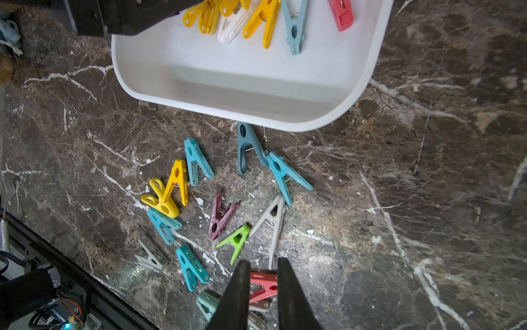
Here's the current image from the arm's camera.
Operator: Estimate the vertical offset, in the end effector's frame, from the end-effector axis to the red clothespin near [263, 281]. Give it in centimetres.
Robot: Down by 11.4cm.
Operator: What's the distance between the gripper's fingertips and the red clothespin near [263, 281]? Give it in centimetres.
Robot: 13.2cm.
